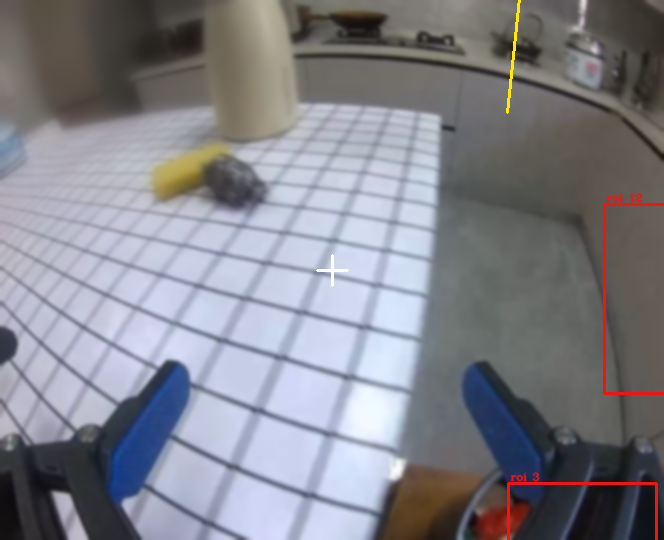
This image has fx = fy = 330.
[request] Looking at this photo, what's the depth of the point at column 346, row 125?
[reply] around 446 mm
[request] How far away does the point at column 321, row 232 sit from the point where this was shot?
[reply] around 282 mm
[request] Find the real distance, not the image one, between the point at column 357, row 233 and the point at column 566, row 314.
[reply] around 1378 mm
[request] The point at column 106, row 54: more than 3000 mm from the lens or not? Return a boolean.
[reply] false
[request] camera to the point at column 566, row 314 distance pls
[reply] around 1172 mm
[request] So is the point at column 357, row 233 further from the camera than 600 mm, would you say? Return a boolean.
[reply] false
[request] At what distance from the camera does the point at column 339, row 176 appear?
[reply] around 346 mm
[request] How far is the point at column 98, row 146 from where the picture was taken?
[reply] around 520 mm
